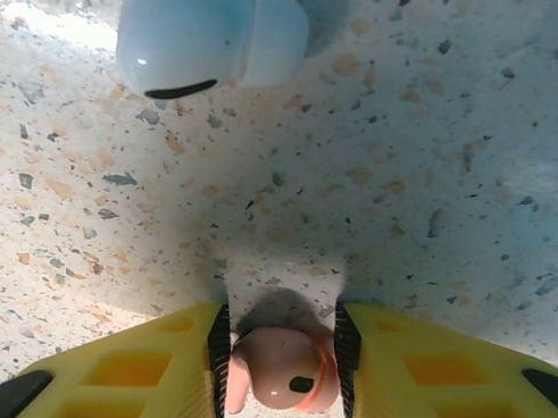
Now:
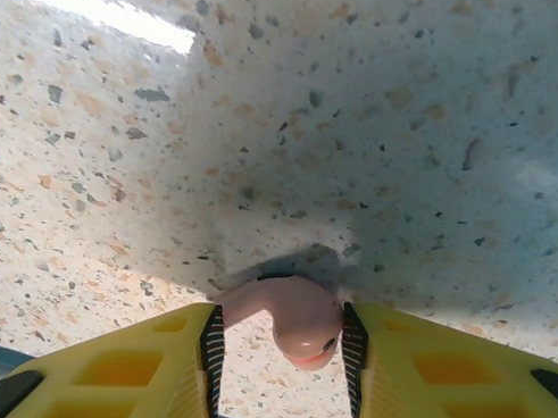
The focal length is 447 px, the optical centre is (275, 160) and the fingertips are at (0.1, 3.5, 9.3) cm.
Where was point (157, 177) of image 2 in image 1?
[132, 252]
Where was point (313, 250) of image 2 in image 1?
[290, 312]
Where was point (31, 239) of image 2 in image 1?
[14, 309]
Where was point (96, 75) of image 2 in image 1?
[64, 163]
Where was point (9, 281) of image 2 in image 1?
out of view
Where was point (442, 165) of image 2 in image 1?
[408, 233]
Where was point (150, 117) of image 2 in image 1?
[120, 199]
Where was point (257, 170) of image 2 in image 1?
[228, 243]
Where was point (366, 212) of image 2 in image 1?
[338, 278]
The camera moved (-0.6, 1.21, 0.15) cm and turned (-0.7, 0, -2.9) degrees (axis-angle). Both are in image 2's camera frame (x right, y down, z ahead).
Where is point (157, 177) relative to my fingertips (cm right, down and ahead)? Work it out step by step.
Same point in image 1: (132, 252)
Lens distortion: small
Corrected for the turn = (132, 252) rotated by (0.7, 0, 2.9) degrees = (128, 239)
Disparity in y = 239 - 177 = 62 px
Pixels from centre = 239 - 160 = 79 px
Depth = (focal length * move down - pixels from centre * move ahead) / disparity = (447 * 1.21 - 79 * 0.15) / 62 = (540.87 - 11.85) / 62 = 529.02 / 62 = 8.5 cm
Right of the camera = (x - centre x) * depth / focal length = (157 - 275) * 8.5 / 447 = -2.2 cm
Down from the camera = (y - centre y) * depth / focal length = (177 - 160) * 8.5 / 447 = 0.3 cm
Offset = (right, down, depth) - fingertips = (-2.2, 0.3, 8.5) - (0.1, 3.5, 9.3) = (-2.3, -3.2, -0.8) cm
Between the fingers? no
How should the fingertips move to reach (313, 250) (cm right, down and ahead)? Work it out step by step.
Same point in image 1: (290, 312)
Lens distortion: small
Corrected for the turn = (290, 312) rotated by (0.7, 0, 2.9) degrees = (282, 306)
Disparity in y = 306 - 250 = 56 px
Pixels from centre = 306 - 160 = 146 px
Depth = (focal length * move down - pixels from centre * move ahead) / disparity = (447 * 1.21 - 146 * 0.15) / 56 = (540.87 - 21.9) / 56 = 518.97 / 56 = 9.3 cm
Right of the camera = (x - centre x) * depth / focal length = (313 - 275) * 9.3 / 447 = 0.8 cm
Down from the camera = (y - centre y) * depth / focal length = (250 - 160) * 9.3 / 447 = 1.9 cm
Offset = (right, down, depth) - fingertips = (0.8, 1.9, 9.3) - (0.1, 3.5, 9.3) = (0.7, -1.6, 0.0) cm
Between the fingers? maybe
